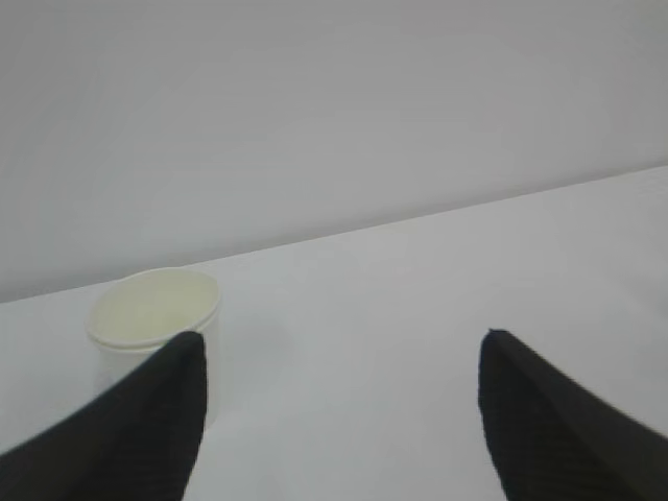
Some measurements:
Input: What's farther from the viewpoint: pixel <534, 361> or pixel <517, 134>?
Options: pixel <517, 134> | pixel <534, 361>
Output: pixel <517, 134>
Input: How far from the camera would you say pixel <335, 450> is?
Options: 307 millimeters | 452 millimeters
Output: 307 millimeters
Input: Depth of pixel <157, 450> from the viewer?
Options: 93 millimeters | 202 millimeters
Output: 93 millimeters
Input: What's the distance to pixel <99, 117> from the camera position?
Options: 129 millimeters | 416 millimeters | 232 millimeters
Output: 416 millimeters
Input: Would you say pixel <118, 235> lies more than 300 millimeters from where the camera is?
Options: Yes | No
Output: Yes
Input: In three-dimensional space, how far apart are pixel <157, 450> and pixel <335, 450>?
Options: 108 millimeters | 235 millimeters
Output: 235 millimeters
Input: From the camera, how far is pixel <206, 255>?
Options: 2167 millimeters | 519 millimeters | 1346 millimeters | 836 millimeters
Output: 519 millimeters
